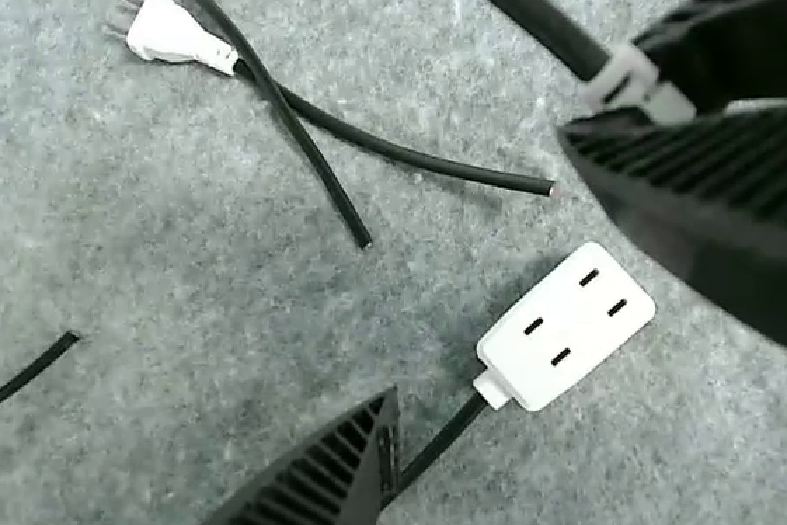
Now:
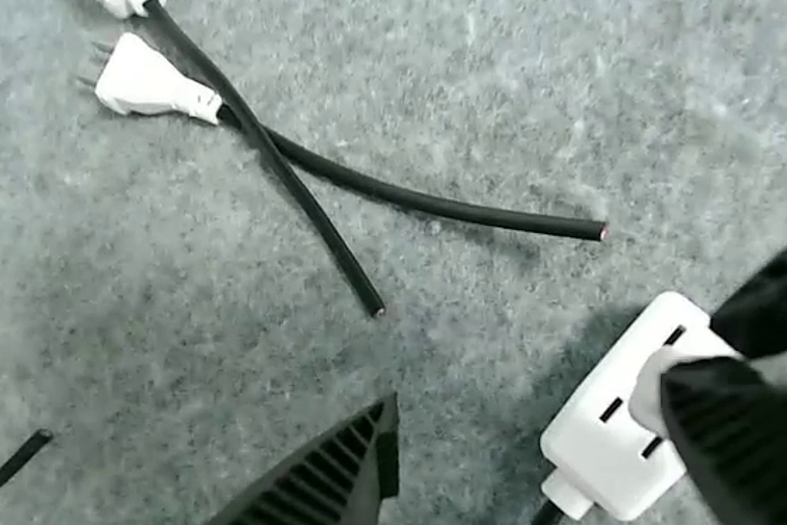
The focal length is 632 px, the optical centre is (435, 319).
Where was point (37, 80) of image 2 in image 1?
[66, 23]
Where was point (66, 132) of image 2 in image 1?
[94, 73]
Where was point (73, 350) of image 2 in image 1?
[100, 264]
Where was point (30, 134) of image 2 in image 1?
[60, 72]
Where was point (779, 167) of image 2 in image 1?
hidden
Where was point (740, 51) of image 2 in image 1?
hidden
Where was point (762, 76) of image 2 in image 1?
hidden
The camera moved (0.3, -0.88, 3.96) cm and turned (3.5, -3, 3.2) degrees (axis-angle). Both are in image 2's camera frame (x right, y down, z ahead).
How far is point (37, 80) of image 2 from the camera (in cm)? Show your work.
In image 1: (66, 23)
Lens distortion: small
Without the rotation = (66, 23) rotated by (-3.5, 3, -3.2) degrees = (104, 95)
Disparity in x = 104 - 37 = 67 px
Pixels from centre = 104 - 435 = -331 px
Depth = (focal length · move right - pixels from centre · move ahead) / disparity = (632 · 0.3 - (-331) · 3.96) / 67 = (189.6 - (-1310.76)) / 67 = 1500.36 / 67 = 22.4 cm
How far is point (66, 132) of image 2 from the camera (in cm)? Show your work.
In image 1: (94, 73)
Lens distortion: small
Without the rotation = (94, 73) rotated by (-3.5, 3, -3.2) degrees = (131, 140)
Disparity in x = 131 - 66 = 65 px
Pixels from centre = 131 - 435 = -304 px
Depth = (focal length · move right - pixels from centre · move ahead) / disparity = (632 · 0.3 - (-304) · 3.96) / 65 = (189.6 - (-1203.84)) / 65 = 1393.44 / 65 = 21.4 cm
